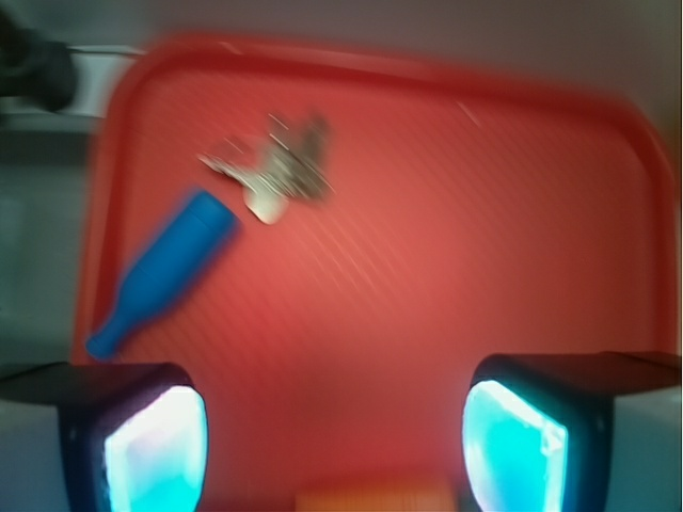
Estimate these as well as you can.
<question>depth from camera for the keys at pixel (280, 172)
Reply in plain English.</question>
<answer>About 24.8 cm.</answer>
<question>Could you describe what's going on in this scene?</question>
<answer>A gripper with two glowing, cyan-lit fingertips is held over a red tray with rounded corners. In the tray are a blue bottle-shaped object and a bunch of metal keys, and something orange is partly visible at the bottom edge. The picture is a little blurry.</answer>
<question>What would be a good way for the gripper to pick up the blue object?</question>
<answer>Close the fingers gently across the middle of its wider body, with one on each long side.</answer>
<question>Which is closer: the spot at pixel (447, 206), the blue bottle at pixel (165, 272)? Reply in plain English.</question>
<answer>The blue bottle at pixel (165, 272) is in front.</answer>
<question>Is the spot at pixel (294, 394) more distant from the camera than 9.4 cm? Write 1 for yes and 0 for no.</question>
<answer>1</answer>
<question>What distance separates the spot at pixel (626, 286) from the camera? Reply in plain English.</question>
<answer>Close to 27.1 cm.</answer>
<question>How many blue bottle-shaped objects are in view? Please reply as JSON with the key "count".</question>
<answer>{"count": 1}</answer>
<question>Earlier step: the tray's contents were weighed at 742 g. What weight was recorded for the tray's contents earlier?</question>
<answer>742 g</answer>
